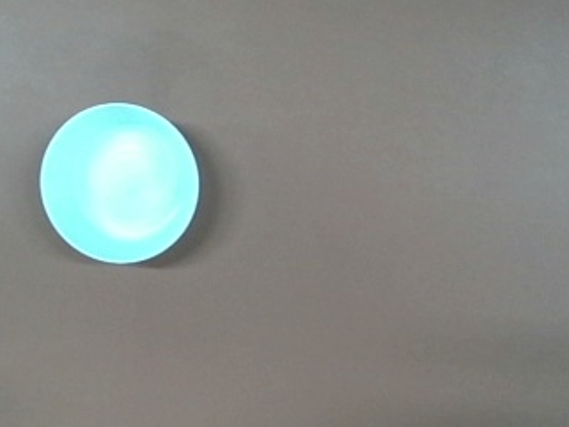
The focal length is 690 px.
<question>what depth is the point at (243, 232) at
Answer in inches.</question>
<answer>22.1 in</answer>
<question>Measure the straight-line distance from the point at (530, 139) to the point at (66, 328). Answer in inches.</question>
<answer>16.1 in</answer>
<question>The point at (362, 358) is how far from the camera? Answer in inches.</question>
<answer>22.4 in</answer>
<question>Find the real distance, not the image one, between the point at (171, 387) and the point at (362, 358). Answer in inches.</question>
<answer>6.4 in</answer>
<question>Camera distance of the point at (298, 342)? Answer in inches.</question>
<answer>22.3 in</answer>
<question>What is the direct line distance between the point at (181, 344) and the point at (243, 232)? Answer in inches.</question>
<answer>4.2 in</answer>
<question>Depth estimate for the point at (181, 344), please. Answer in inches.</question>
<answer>22.2 in</answer>
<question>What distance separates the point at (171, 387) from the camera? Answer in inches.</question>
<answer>22.3 in</answer>
